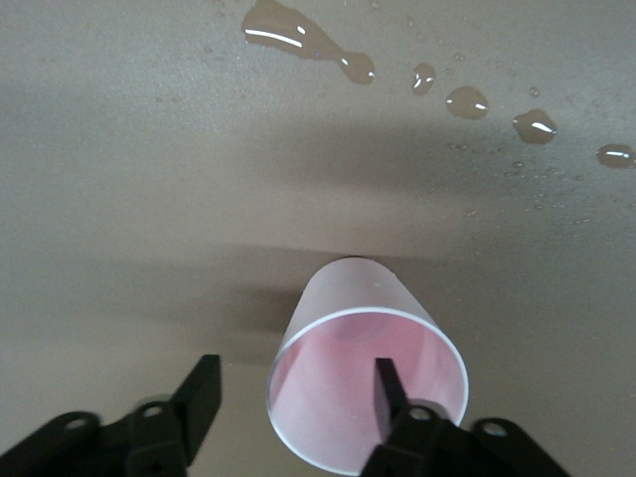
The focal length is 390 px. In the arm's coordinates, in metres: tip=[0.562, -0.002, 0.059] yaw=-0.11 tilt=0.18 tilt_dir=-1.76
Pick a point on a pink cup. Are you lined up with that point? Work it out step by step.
Pink cup: at (316, 407)
Where the gripper would land: (300, 353)
Offset right in the picture ≈ 0.007 m
Offset up in the picture ≈ -0.017 m
Picture right, in the arm's axes = (cos(yaw), sin(yaw)) = (cos(-0.11), sin(-0.11)) = (0.994, -0.110)
Picture up, in the arm's axes = (-sin(yaw), cos(yaw)) = (0.110, 0.994)
Move = offset right × picture right + offset up × picture up = 0.007 × (0.994, -0.110) + (-0.017) × (0.110, 0.994) = (0.005, -0.018) m
Target = tip + move = (0.562, -0.002) + (0.005, -0.018) = (0.567, -0.020) m
Length of the move = √(0.005² + (-0.018)²) = 0.019 m
Lined up (within 0.02 m)? 0.019 < 0.02, so yes
